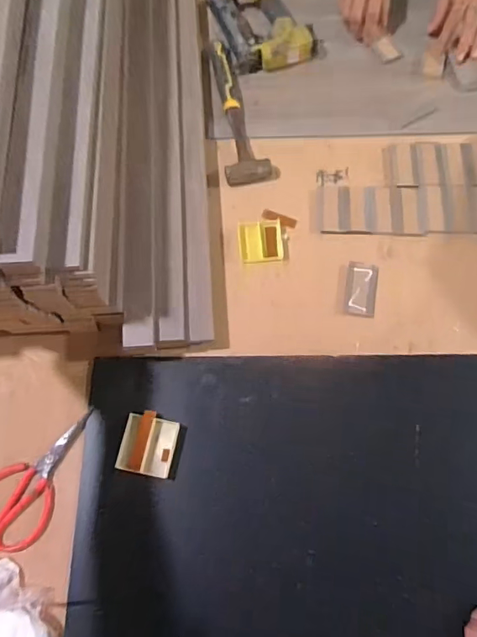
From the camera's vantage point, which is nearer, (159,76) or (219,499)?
(219,499)

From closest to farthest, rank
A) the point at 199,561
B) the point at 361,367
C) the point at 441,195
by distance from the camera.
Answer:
the point at 199,561 → the point at 361,367 → the point at 441,195

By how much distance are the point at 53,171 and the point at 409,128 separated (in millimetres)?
555

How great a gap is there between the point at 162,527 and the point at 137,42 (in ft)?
2.369

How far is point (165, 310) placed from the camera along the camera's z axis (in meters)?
0.635

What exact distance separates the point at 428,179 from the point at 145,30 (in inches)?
20.19

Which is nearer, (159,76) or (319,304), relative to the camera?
(319,304)

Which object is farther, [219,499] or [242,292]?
[242,292]

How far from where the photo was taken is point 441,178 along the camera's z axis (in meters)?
0.736

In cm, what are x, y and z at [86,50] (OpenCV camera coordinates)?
(-19.4, -34.0, 60.6)

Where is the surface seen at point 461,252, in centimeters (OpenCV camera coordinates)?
(33.0, -9.7, 70.4)

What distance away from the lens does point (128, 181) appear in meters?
0.673

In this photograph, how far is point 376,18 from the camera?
0.791 m

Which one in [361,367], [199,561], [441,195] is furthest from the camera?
[441,195]

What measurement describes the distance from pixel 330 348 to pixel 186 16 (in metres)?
0.618

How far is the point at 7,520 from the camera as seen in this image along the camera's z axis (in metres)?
0.594

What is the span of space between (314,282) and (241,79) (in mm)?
389

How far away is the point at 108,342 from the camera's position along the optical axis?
0.648 m

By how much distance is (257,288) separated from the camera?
69.1cm

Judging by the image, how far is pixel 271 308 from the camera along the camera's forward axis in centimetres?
67.6

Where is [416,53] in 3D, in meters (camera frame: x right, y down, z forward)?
(0.301, -0.450, 0.808)

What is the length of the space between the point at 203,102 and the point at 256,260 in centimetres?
28.7

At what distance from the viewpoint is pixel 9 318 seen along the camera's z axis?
0.672m
